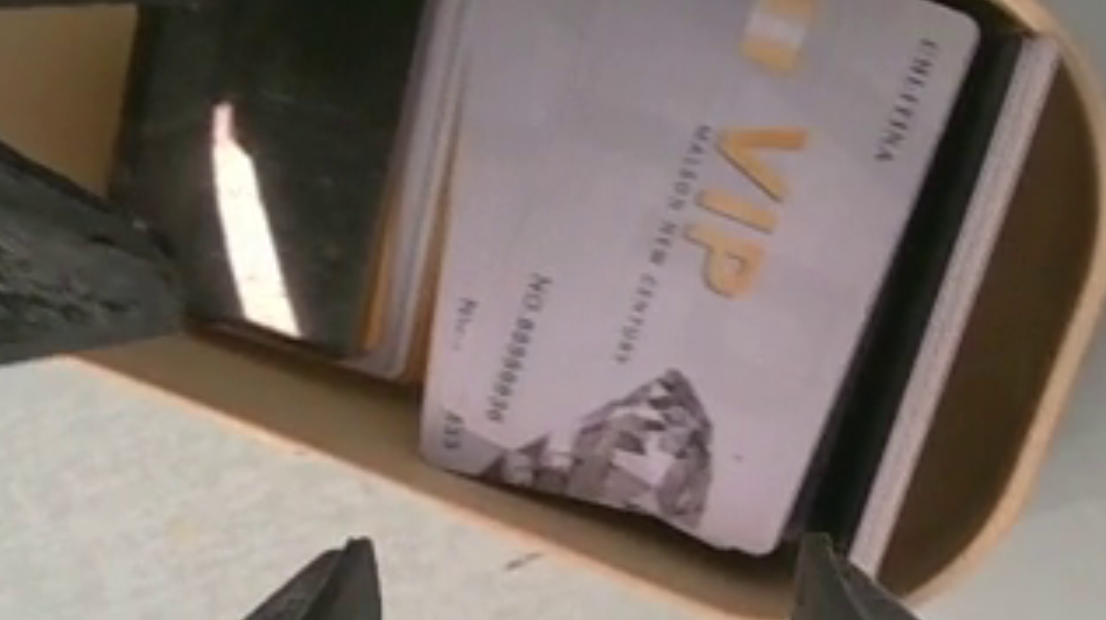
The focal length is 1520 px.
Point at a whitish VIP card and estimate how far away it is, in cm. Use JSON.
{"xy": [691, 250], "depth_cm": 22.7}
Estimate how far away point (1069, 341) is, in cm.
20.4
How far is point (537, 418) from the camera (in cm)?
23.9
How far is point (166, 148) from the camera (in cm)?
26.7
